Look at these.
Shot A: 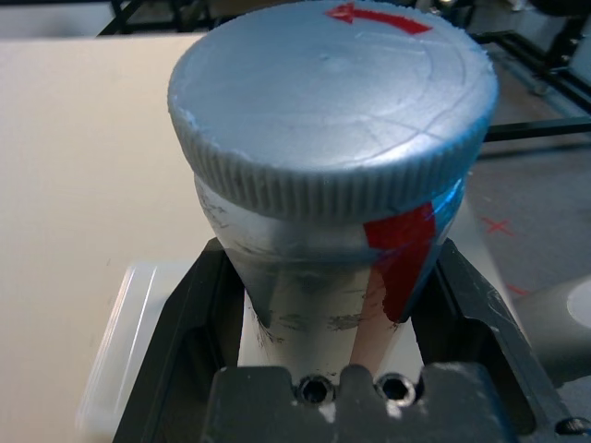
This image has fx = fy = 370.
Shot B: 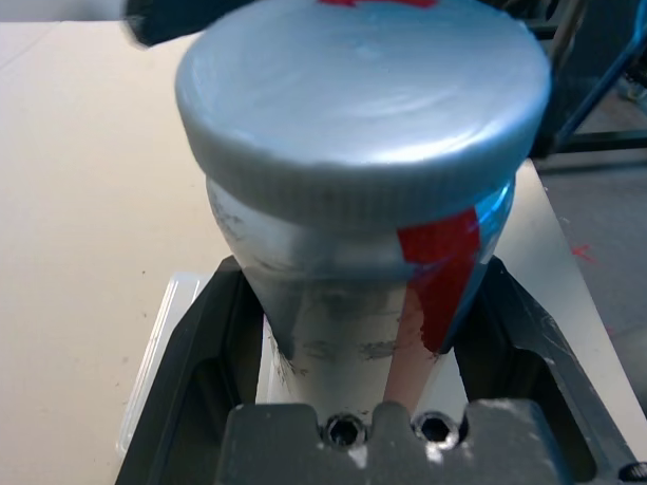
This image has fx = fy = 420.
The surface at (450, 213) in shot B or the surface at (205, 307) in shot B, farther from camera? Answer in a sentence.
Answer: Given the surface at (450, 213) in shot B and the surface at (205, 307) in shot B, the farther one from the lens is the surface at (205, 307) in shot B.
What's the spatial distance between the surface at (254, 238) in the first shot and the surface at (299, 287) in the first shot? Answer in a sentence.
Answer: A straight line from the surface at (254, 238) in the first shot to the surface at (299, 287) in the first shot would be 1.5 cm long.
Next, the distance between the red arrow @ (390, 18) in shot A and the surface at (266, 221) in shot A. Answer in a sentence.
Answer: The real-world distance between the red arrow @ (390, 18) in shot A and the surface at (266, 221) in shot A is approximately 4.8 cm.
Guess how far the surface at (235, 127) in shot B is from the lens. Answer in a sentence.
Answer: The image puts the surface at (235, 127) in shot B at a depth of 6.1 cm.
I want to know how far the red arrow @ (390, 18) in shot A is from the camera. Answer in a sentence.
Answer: The red arrow @ (390, 18) in shot A lies at roughly 7.2 cm from the camera.
